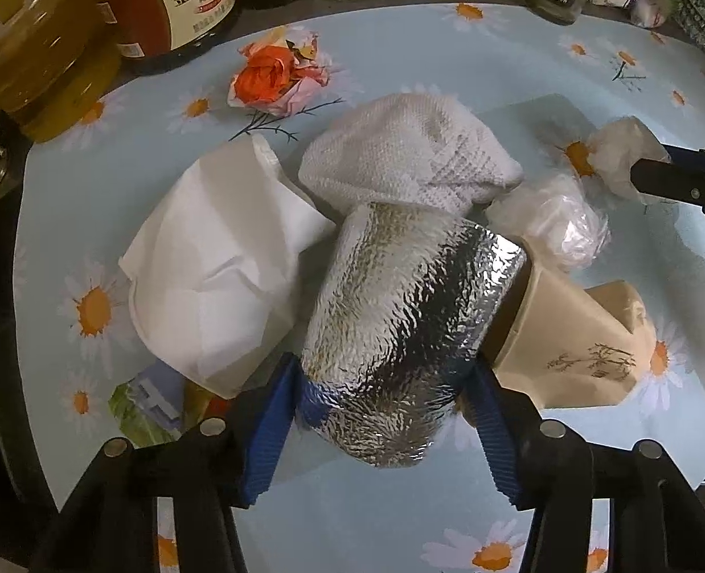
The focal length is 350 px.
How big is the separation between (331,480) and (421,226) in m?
0.119

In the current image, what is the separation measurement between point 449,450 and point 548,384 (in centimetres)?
5.6

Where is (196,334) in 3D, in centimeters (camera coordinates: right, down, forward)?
(-5.9, 1.8, 12.2)

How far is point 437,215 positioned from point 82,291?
0.635 feet

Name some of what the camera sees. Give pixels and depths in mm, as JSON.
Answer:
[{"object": "white napkin", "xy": [218, 269], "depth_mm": 124}, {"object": "orange-pink wrapper ball", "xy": [275, 75], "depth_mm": 142}, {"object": "white cloth", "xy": [412, 155], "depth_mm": 125}, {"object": "colourful wrapper", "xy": [150, 405], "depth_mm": 128}, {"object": "daisy tablecloth", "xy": [384, 565], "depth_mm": 131}, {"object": "silver foil sleeve", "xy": [412, 320], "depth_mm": 91}]

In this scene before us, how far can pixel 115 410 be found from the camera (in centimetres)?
12.6

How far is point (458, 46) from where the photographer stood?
0.198 metres

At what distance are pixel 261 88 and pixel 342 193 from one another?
0.074m

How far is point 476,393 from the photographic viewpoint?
9.9 centimetres

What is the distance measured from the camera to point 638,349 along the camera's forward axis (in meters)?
0.106

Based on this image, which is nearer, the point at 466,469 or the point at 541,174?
the point at 466,469

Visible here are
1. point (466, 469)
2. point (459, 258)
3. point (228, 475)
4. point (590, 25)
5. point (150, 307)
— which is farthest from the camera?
point (590, 25)

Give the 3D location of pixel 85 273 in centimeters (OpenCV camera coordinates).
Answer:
(-15.7, -0.6, 16.2)

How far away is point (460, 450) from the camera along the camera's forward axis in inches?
5.66

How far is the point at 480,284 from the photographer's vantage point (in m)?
0.088

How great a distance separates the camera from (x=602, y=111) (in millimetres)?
189

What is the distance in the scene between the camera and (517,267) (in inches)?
3.75

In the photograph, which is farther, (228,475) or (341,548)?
(341,548)
